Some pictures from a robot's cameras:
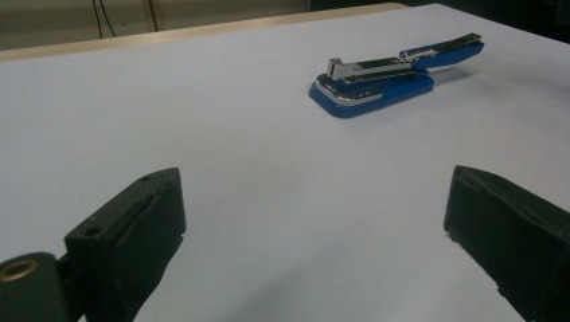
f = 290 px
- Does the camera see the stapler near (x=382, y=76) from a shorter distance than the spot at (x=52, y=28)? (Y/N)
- Y
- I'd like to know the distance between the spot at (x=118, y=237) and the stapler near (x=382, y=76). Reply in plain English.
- The spot at (x=118, y=237) and the stapler near (x=382, y=76) are 26.8cm apart.
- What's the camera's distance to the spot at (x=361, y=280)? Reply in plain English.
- From where the picture was taken, the spot at (x=361, y=280) is about 15.2cm away.
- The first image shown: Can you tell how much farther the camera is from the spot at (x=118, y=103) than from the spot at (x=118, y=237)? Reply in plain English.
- The spot at (x=118, y=103) is farther from the camera than the spot at (x=118, y=237) by 19.2cm.
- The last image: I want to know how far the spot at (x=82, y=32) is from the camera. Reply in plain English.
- Relative to the camera, the spot at (x=82, y=32) sits at a depth of 115.8cm.
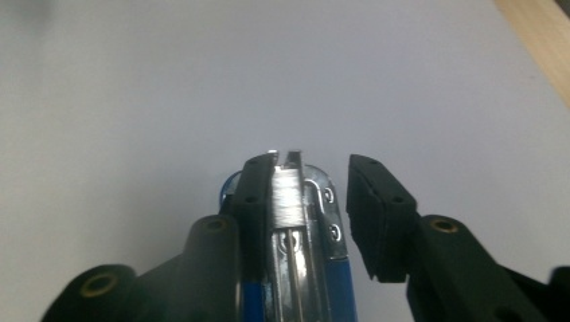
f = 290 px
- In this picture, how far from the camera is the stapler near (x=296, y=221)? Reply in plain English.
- The photo places the stapler near (x=296, y=221) at a depth of 11.3cm.
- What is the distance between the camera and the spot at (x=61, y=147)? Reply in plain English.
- The range from the camera to the spot at (x=61, y=147) is 15.4cm.
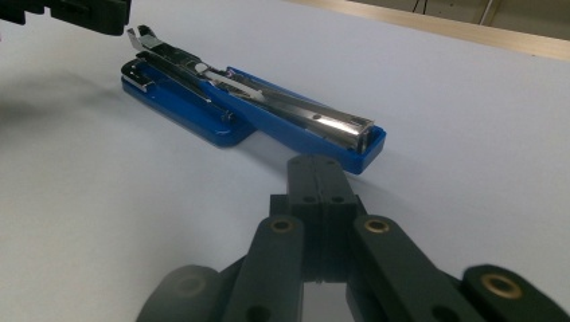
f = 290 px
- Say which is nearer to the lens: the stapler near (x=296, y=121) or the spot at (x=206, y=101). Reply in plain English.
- Measured from the camera, the closer of the stapler near (x=296, y=121) and the spot at (x=206, y=101) is the stapler near (x=296, y=121).
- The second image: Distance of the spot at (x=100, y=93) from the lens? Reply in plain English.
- The depth of the spot at (x=100, y=93) is 17.0cm.
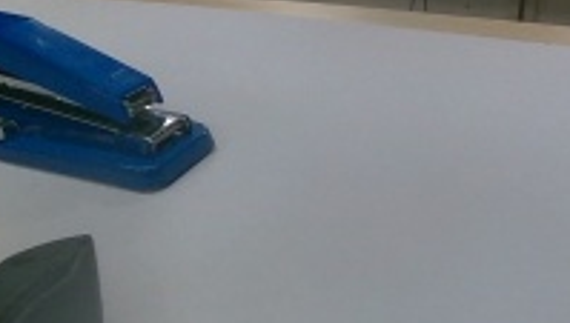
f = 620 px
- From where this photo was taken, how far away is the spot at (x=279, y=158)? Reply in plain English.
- From the viewpoint of this photo, the spot at (x=279, y=158) is 28.7cm away.
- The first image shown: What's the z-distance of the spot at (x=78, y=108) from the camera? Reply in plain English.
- The scene depth at the spot at (x=78, y=108) is 24.5cm.
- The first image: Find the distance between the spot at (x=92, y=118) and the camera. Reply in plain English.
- The spot at (x=92, y=118) appears at a camera distance of 23.6cm.
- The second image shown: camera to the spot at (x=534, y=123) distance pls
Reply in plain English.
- Looking through the camera, the spot at (x=534, y=123) is about 18.7cm away.
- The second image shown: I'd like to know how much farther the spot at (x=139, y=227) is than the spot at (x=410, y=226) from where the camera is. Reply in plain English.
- Relative to the spot at (x=410, y=226), the spot at (x=139, y=227) is further back by 6.9cm.
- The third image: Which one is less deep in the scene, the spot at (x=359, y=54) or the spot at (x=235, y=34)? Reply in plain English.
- Measured from the camera, the closer of the spot at (x=359, y=54) and the spot at (x=235, y=34) is the spot at (x=359, y=54).
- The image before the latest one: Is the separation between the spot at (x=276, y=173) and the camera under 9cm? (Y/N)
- N
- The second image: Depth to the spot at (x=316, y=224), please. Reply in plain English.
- The range from the camera to the spot at (x=316, y=224) is 12.9cm.
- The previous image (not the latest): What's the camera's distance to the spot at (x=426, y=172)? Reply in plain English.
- By my estimate, the spot at (x=426, y=172) is 16.1cm from the camera.
